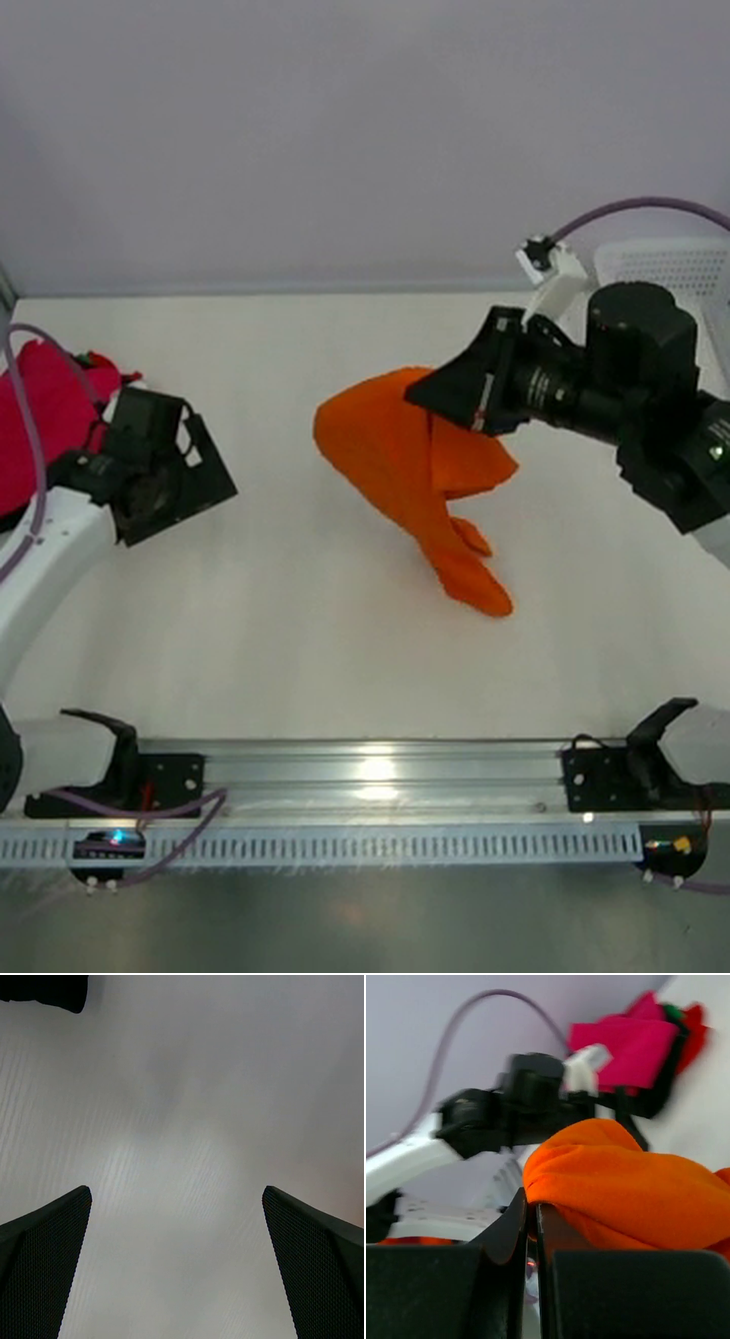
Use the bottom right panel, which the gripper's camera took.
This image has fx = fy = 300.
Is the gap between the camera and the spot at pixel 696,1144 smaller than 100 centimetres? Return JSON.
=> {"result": true}
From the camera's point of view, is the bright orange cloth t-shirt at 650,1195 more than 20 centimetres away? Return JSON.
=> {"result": false}
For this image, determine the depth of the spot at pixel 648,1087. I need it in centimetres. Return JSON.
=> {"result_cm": 60.9}
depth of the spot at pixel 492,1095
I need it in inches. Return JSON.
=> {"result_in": 15.0}
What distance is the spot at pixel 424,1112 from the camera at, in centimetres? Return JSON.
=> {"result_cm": 70.8}
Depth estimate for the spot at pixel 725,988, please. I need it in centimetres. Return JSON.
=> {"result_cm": 66.6}
